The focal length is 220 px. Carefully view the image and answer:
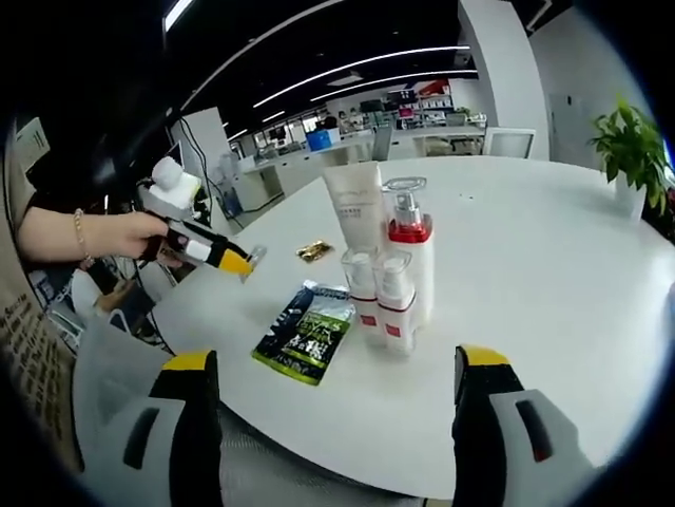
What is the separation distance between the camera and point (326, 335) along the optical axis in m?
0.264

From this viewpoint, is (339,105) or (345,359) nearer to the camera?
(345,359)

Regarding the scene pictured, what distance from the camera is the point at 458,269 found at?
0.968 ft

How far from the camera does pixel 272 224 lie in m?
0.689

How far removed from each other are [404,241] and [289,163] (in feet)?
9.800

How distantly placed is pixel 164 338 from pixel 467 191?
0.817 meters

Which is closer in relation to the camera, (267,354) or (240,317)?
(267,354)

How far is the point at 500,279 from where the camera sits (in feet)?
0.818

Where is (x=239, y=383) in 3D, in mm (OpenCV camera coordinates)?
(-121, 165, 227)

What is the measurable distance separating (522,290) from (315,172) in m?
2.736

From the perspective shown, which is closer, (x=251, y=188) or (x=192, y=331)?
(x=192, y=331)

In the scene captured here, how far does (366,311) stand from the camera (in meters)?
0.201

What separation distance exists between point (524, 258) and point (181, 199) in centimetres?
50.8

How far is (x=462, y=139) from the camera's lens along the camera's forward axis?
2.998 meters

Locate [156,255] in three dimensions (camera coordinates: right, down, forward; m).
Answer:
(-0.261, 0.003, 0.247)

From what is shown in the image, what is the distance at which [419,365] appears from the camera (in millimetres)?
196

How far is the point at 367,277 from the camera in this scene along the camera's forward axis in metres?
0.180

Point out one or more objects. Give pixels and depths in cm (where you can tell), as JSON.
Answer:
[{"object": "pump bottle", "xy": [417, 259]}, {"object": "white tube", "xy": [358, 212], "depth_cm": 20.8}]
